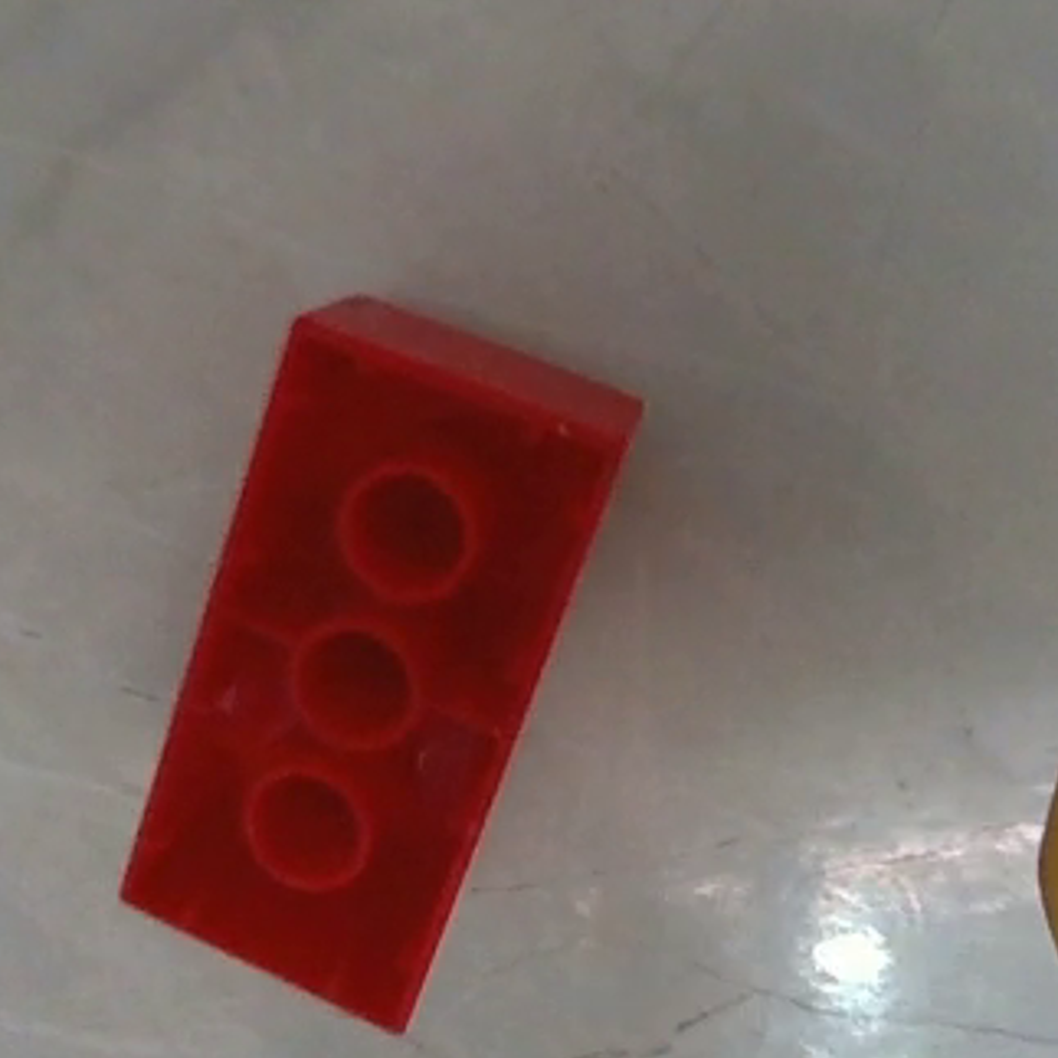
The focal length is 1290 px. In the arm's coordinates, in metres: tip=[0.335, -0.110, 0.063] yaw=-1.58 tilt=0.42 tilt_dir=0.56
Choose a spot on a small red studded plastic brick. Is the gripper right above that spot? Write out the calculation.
Small red studded plastic brick: pixel (434, 470)
Spot straight below the gripper: (509, 706)
Gap right in the image ~ -0.006 m
Gap up in the image ~ 0.021 m
Image right, in the arm's axes = (cos(yaw), sin(yaw)) = (cos(-1.58), sin(-1.58)) = (-0.009, -1.000)
Image up, in the arm's axes = (-sin(yaw), cos(yaw)) = (1.000, -0.009)
Move = gap right * image right + gap up * image up = -0.006 * (-0.009, -1.000) + 0.021 * (1.000, -0.009) = (0.021, 0.006) m
New position = tip + move = (0.335, -0.110) + (0.021, 0.006) = (0.356, -0.104) m
Length of the move = sqrt(0.021**2 + 0.006**2) = 0.022 m
Lined up (within 0.02 m)? 0.022 >= 0.02, so no
